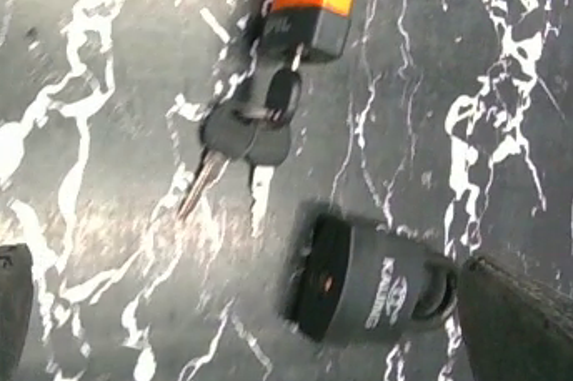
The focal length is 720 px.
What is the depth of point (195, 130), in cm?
30.2
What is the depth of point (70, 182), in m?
0.283
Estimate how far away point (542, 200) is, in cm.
39.6
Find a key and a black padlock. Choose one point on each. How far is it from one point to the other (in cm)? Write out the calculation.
Key: at (227, 133), depth ~ 30.3 cm
Black padlock: at (372, 283), depth ~ 32.2 cm
Offset across the image ~ 9.2 cm
Depth offset = 32.2 - 30.3 = 1.9 cm
Straight-line distance = sqrt(offset across the image**2 + depth offset**2) = sqrt(9.2**2 + 1.9**2) = 9.4 cm
